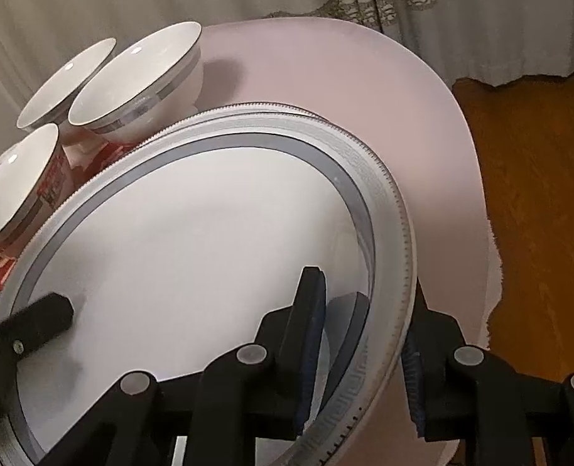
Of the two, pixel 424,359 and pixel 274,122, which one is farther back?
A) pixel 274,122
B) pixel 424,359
A)
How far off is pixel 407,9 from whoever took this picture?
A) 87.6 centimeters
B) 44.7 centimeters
A)
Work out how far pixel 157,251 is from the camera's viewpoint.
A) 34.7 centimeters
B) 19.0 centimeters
B)
